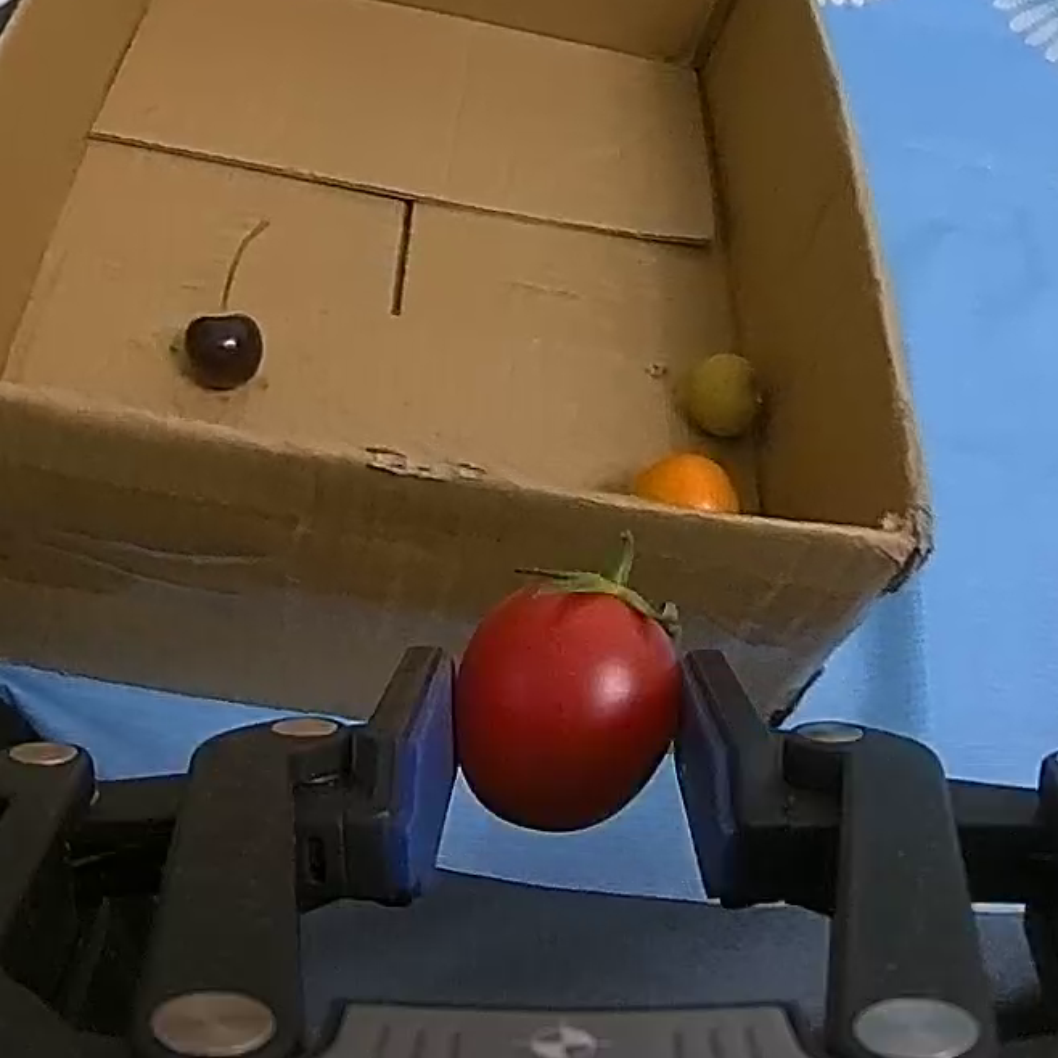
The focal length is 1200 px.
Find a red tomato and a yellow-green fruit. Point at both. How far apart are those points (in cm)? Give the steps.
Red tomato: at (565, 688), depth ≈ 13.0 cm
Yellow-green fruit: at (716, 397), depth ≈ 41.7 cm
Difference across the image ≈ 5.9 cm
Depth difference = 41.7 - 13.0 = 28.7 cm
Straight-line distance = √(difference across the image² + depth difference²) = √(5.9² + 28.7²) = 29.3 cm
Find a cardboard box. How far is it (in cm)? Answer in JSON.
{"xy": [520, 100], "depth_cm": 52.2}
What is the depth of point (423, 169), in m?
0.481
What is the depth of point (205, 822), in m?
0.083
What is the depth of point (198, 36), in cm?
49.1
